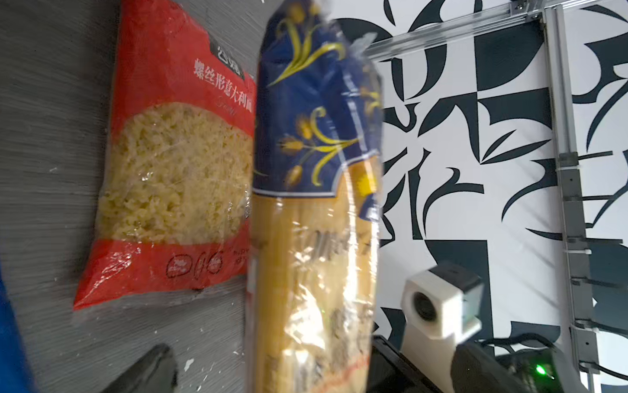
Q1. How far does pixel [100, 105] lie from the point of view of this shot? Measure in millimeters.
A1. ~201 mm

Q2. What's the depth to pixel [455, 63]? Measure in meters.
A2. ~0.738 m

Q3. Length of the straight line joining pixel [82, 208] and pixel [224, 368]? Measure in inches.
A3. ~8.1 in

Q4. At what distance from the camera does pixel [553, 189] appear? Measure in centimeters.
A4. ~63.3 cm

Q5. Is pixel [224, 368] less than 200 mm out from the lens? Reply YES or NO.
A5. NO

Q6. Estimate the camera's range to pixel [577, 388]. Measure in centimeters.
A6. ~21.1 cm

